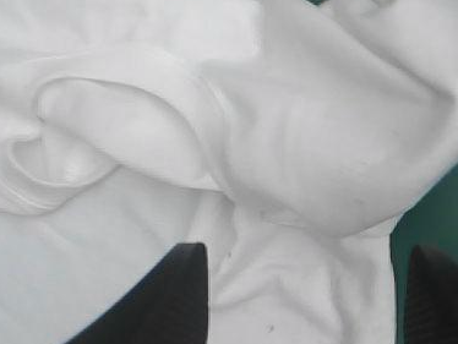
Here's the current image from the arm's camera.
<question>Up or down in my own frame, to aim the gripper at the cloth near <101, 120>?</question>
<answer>down</answer>
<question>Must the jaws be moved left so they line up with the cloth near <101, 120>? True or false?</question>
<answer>true</answer>
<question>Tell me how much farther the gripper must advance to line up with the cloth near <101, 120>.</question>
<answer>18.8 cm</answer>
